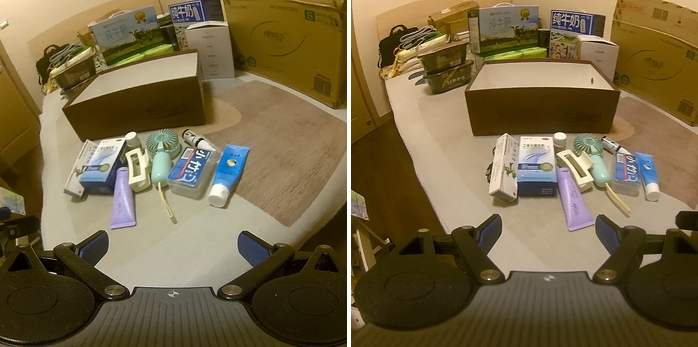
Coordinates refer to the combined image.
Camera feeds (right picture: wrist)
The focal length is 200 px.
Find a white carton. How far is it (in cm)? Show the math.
Position in the image: (504, 167)
Opposite edges: (492, 167), (517, 167)
Span in the image = 517 - 492 = 25 px
Actual span ≈ 4.4 cm
Depth = focal length · actual span / span in the image = 200 · 4.4 / 25 = 35.2 cm
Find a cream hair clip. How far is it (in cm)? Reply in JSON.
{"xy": [575, 169], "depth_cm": 36.6}
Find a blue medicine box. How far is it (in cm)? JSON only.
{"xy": [536, 168], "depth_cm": 32.9}
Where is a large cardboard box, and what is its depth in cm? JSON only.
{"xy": [666, 58], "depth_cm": 50.1}
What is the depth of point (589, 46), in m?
0.55
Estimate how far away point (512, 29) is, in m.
0.64
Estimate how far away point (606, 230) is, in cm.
10.8
